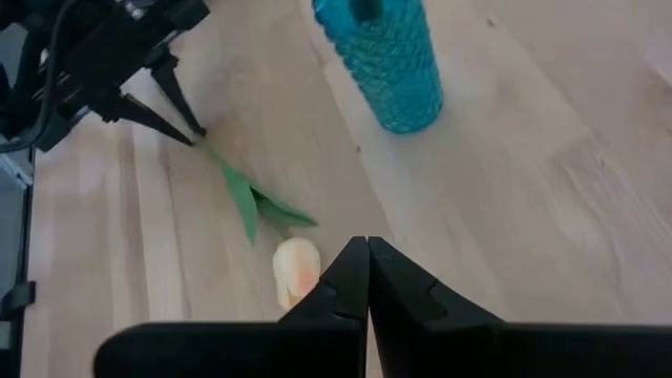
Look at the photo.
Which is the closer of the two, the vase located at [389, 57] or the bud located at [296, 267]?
the vase
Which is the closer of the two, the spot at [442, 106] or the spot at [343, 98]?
the spot at [442, 106]
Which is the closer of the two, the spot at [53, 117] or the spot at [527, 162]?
the spot at [527, 162]
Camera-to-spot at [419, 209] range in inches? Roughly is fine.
approx. 9 in
